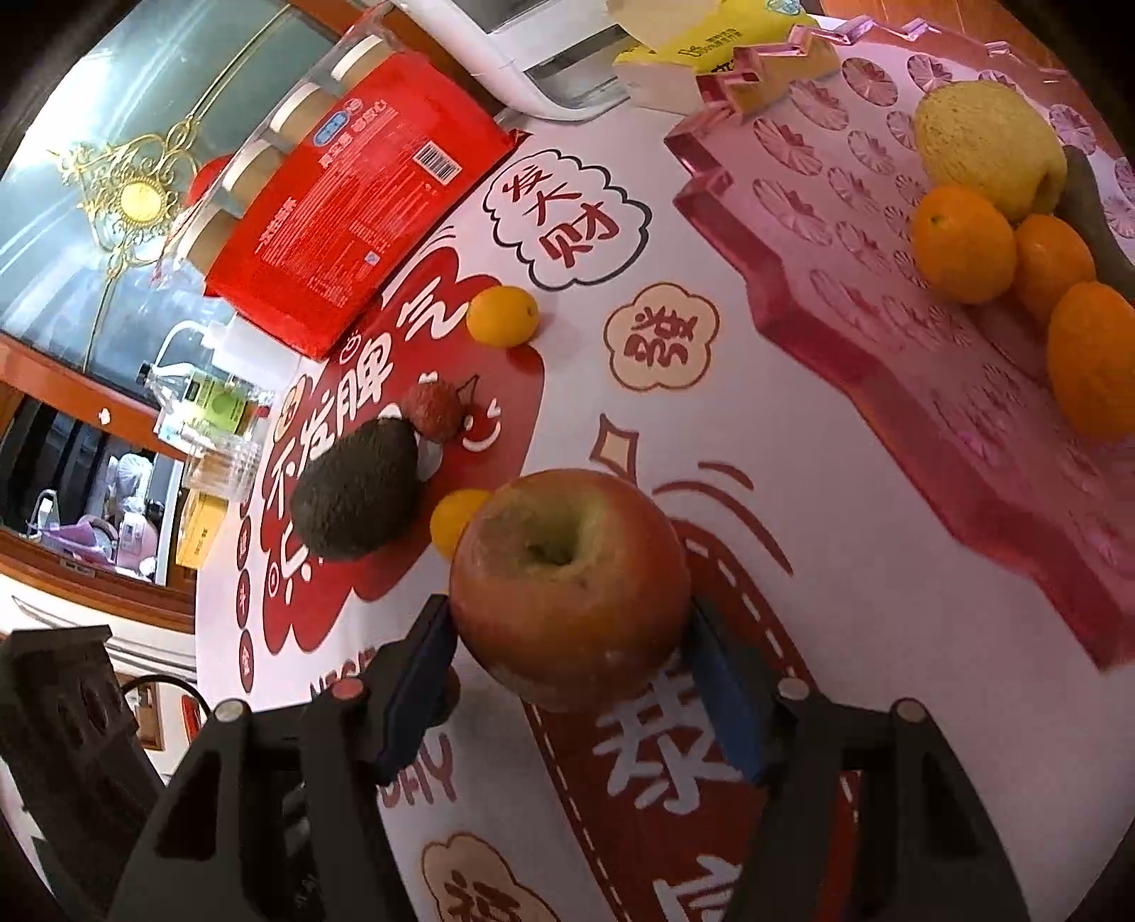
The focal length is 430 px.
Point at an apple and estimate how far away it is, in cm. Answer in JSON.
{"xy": [568, 589], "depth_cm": 9.3}
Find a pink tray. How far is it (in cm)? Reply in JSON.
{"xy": [873, 320], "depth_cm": 8.0}
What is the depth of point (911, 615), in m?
0.090
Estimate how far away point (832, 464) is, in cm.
11.6
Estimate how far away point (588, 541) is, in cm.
10.1
